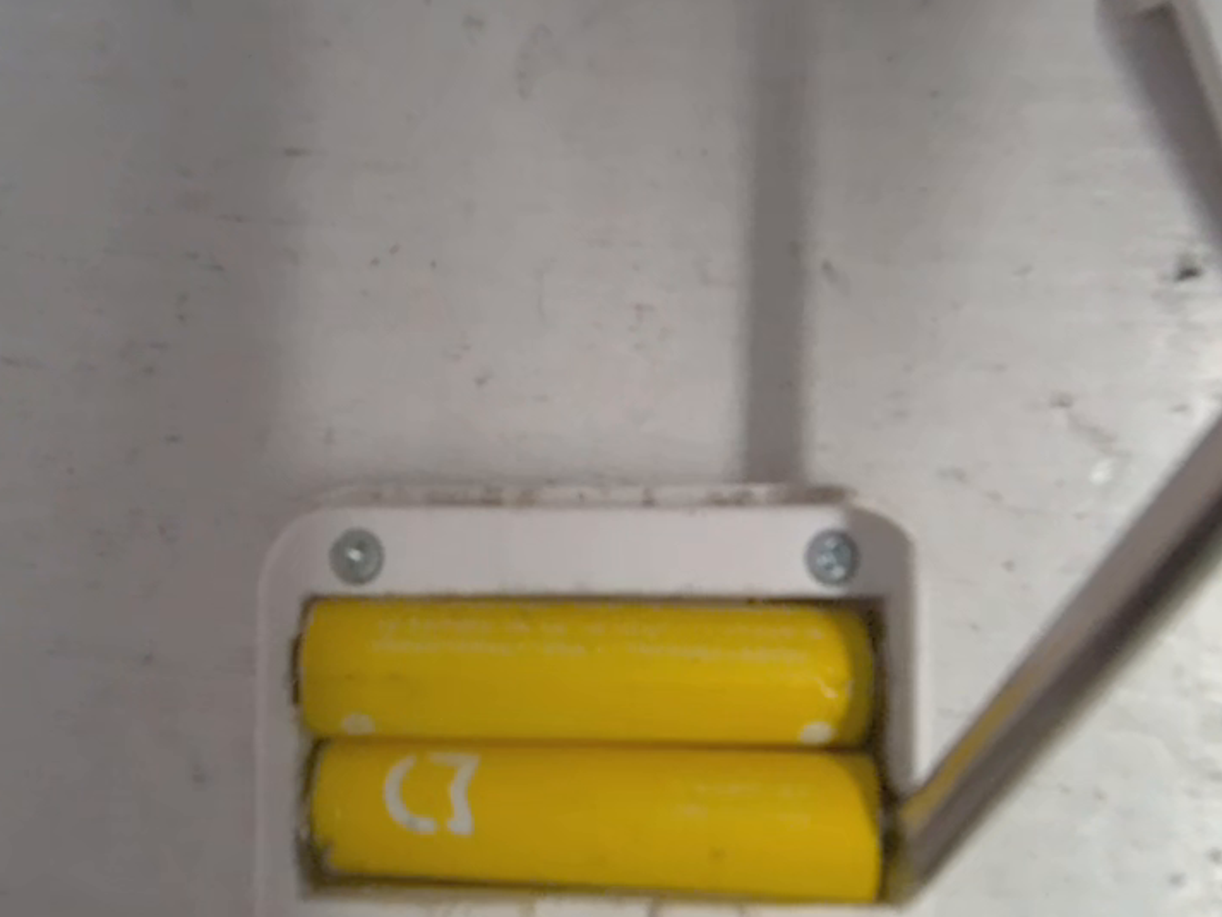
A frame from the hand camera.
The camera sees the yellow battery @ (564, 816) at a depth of 0.09 meters.
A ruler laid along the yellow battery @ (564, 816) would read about 0.04 meters.
